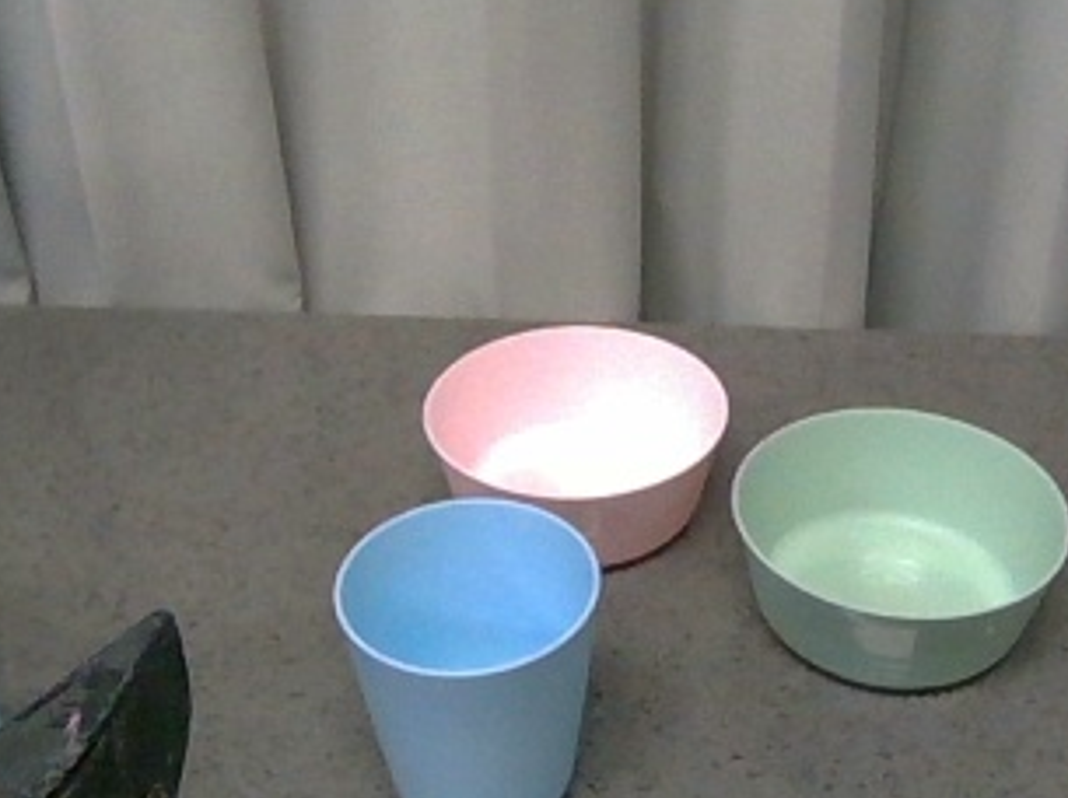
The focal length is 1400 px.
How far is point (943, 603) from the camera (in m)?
0.516
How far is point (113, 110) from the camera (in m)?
0.646
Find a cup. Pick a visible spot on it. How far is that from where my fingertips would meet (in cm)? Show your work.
Where the fingertips would meet: pixel (728, 652), depth ~ 10.0 cm
Cup: pixel (470, 593), depth ~ 45.0 cm
Ahead = object depth - fingertip depth = 45.0 - 10.0 = 35.0 cm
Right of the fingertips ~ -5.5 cm
Down from the fingertips ~ 5.9 cm
Straight-line distance = sqrt(ahead**2 + right**2 + down**2) = sqrt(35.0**2 + (-5.5)**2 + 5.9**2) = 35.9 cm
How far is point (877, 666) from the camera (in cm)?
46.7
